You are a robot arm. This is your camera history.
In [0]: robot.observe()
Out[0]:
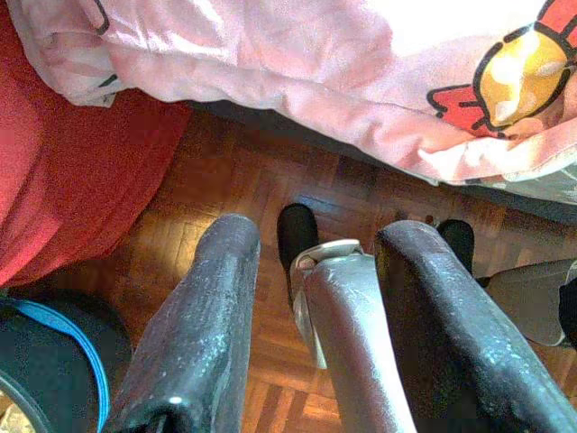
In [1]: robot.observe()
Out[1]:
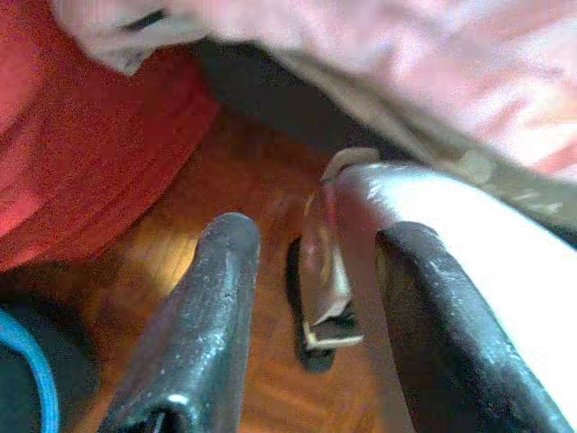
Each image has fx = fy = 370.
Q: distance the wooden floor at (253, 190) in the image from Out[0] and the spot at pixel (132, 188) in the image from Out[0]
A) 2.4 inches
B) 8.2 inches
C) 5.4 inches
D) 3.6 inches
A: B)
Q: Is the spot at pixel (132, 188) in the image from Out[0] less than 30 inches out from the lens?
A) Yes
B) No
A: A)
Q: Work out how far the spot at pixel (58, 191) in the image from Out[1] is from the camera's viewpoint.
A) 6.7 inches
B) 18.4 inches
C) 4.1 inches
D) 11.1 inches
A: D)
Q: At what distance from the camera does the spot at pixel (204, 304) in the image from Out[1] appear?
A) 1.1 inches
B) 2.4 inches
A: B)
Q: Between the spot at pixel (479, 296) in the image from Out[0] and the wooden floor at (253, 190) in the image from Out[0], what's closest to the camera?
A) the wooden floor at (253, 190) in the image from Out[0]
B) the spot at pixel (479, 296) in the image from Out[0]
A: B)
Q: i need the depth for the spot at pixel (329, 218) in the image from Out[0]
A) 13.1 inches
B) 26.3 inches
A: B)
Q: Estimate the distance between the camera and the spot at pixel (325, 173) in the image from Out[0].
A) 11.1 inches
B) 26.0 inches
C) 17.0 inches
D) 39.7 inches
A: B)
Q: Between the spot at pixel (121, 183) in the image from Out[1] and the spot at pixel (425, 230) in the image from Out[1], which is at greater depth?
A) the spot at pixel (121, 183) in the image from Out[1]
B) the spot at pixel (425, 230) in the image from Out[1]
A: A)
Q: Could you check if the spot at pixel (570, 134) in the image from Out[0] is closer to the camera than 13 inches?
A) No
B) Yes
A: B)
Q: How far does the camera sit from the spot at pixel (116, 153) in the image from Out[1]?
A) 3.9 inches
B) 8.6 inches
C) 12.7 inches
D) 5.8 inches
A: C)
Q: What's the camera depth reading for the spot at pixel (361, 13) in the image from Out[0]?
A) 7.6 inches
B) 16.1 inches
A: A)
